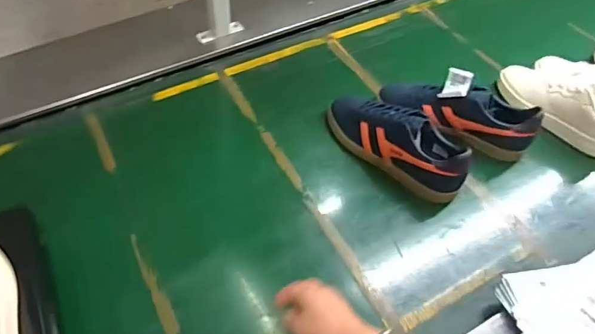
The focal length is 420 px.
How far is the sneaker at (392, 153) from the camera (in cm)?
78.8
